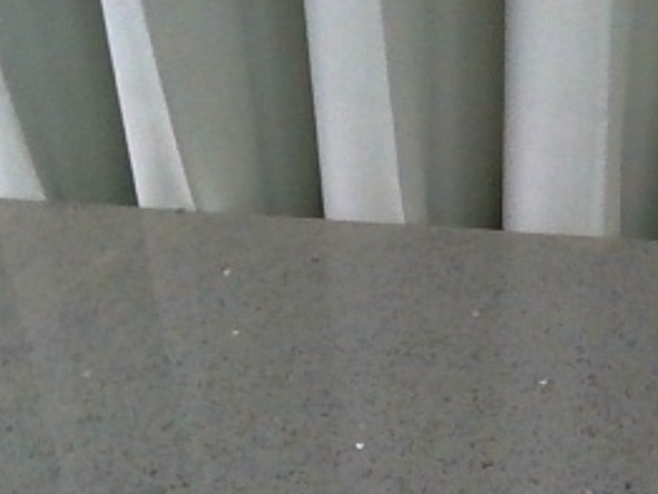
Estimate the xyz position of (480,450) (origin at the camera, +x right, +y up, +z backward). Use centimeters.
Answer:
(7.3, -9.9, -47.7)

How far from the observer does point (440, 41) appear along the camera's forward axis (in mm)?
672

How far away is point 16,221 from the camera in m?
0.75

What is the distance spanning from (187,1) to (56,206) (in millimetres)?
196

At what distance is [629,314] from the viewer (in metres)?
0.58

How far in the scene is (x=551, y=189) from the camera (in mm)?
678

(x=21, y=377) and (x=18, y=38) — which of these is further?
(x=18, y=38)

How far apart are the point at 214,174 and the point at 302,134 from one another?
0.07 meters

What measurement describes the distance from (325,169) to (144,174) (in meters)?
0.13

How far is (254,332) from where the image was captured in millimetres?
594

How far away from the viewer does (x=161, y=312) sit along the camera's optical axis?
624 millimetres

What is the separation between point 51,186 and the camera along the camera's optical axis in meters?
0.78

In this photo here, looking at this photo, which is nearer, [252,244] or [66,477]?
[66,477]

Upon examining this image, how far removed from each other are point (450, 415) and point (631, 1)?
28.4 centimetres

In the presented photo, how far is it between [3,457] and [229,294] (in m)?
0.18

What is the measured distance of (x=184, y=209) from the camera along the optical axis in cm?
75.7

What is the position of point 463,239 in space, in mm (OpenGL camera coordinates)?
(93, 5, -689)

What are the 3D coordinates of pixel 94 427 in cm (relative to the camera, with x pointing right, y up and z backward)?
(-11.6, -9.2, -52.1)

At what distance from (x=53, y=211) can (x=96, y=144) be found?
58 mm

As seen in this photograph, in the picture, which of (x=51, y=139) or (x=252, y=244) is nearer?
(x=252, y=244)

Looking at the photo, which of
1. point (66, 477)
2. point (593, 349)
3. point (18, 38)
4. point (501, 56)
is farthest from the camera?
point (18, 38)

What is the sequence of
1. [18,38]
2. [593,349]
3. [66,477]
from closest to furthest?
1. [66,477]
2. [593,349]
3. [18,38]

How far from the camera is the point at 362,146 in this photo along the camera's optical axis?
2.280ft
